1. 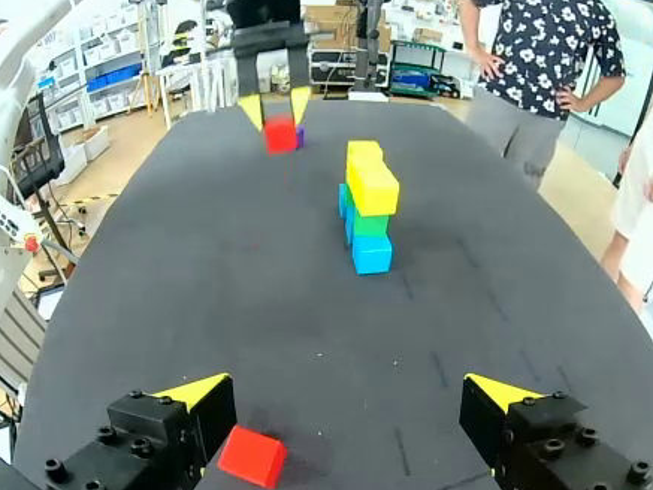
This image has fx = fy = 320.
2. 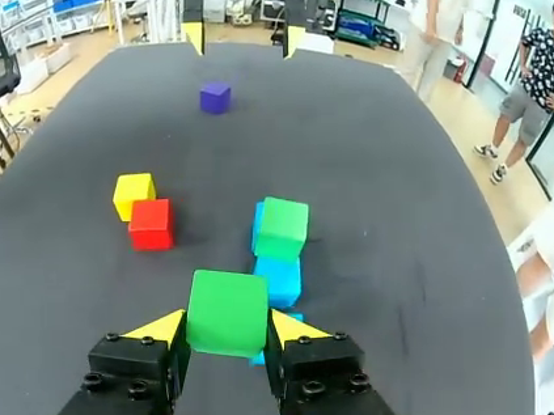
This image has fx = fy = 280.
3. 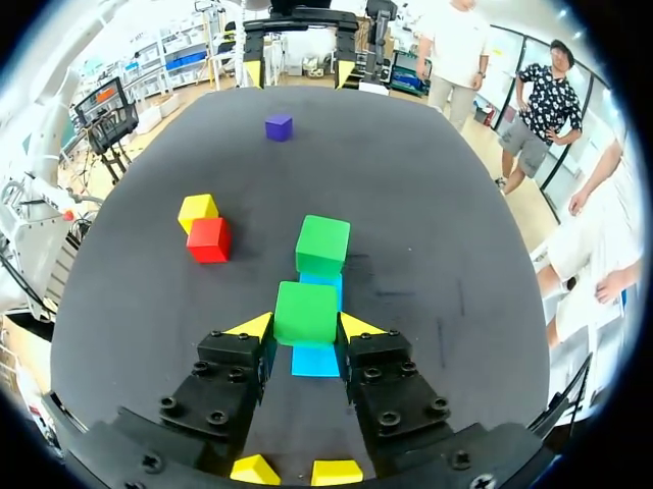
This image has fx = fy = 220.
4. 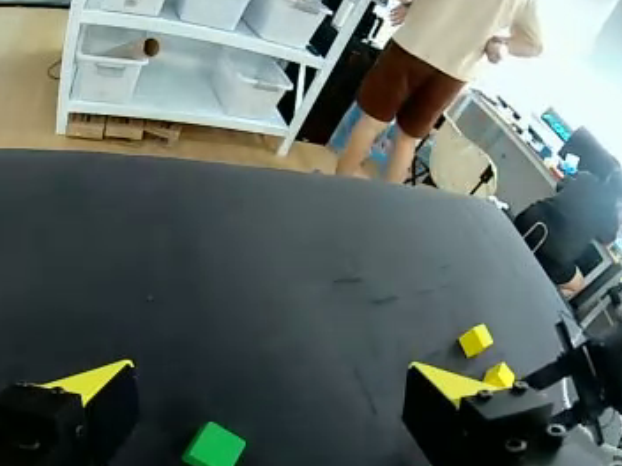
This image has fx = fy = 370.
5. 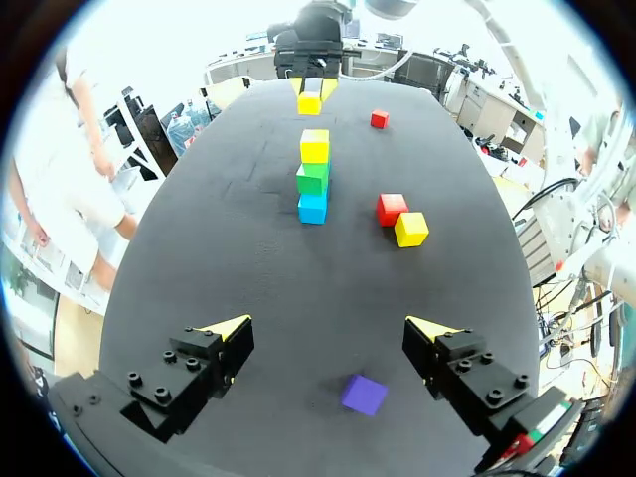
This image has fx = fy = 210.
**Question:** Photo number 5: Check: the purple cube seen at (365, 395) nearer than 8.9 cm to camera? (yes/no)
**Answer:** No

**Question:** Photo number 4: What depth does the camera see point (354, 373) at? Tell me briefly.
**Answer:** I'd say 34.4 cm.

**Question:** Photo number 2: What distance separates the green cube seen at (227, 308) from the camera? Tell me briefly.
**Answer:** Approximately 9.1 cm.

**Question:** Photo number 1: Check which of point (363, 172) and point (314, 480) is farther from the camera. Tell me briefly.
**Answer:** Point (363, 172) is further away.

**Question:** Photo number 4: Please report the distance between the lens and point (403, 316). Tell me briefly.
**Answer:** Maybe 43.1 cm.

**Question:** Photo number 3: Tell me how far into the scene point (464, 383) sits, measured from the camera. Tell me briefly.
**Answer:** 12.3 cm.

